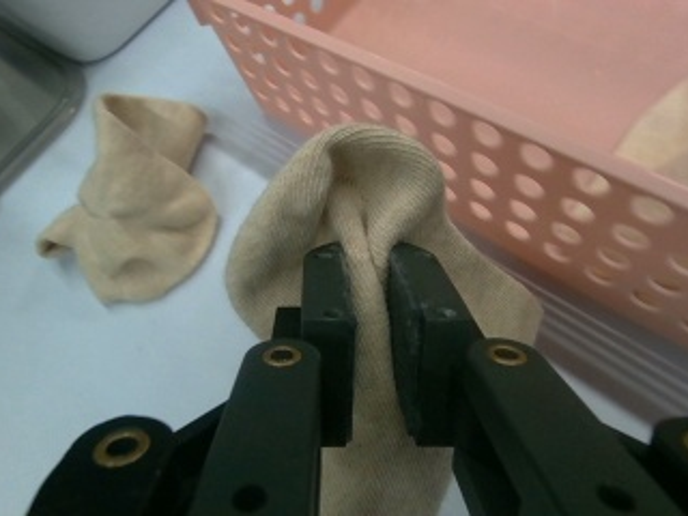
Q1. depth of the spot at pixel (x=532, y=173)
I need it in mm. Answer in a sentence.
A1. The estimated depth of the spot at pixel (x=532, y=173) from the camera is 135 mm.

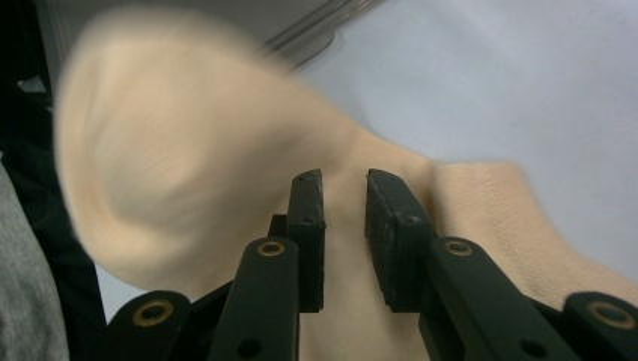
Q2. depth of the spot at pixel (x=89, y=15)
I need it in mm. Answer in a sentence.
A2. The estimated depth of the spot at pixel (x=89, y=15) from the camera is 194 mm.

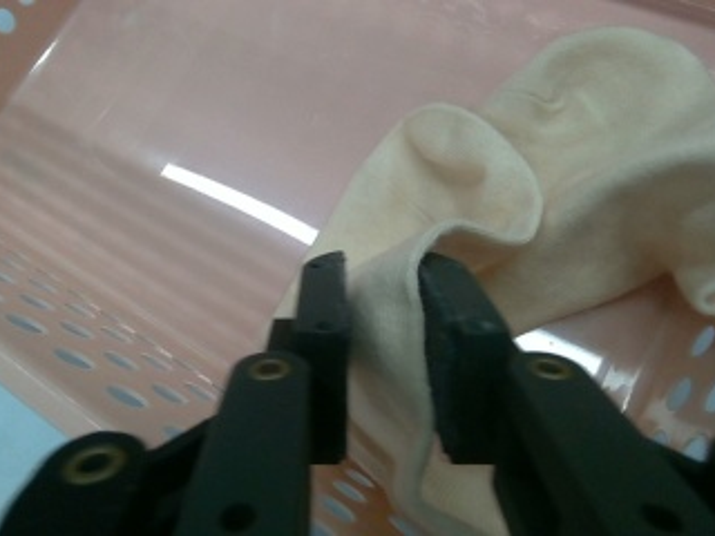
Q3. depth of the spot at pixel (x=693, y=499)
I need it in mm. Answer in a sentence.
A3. The estimated depth of the spot at pixel (x=693, y=499) from the camera is 49 mm.

